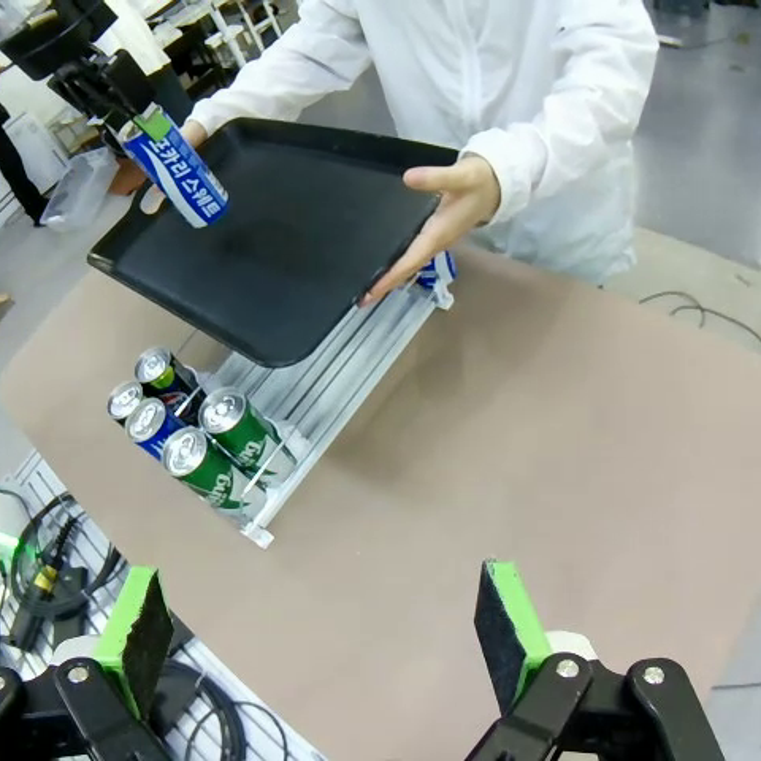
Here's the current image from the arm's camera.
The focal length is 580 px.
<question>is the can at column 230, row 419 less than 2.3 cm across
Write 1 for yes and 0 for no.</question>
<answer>0</answer>
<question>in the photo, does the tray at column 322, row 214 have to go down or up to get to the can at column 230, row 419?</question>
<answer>down</answer>
